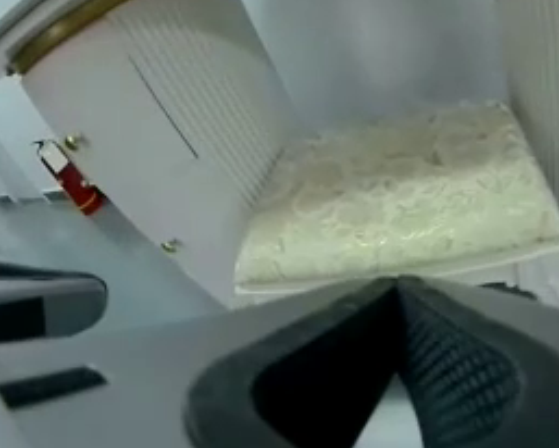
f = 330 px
How far back from the lens is pixel 342,155 in cm? Just the number.
Answer:
41.1
If I drew a straight line from pixel 222,212 to pixel 185,214, how long would it be in cm? Just the number.
Answer:
5.6
Camera distance of pixel 486,212 in cm? Just the number.
Answer:
24.9
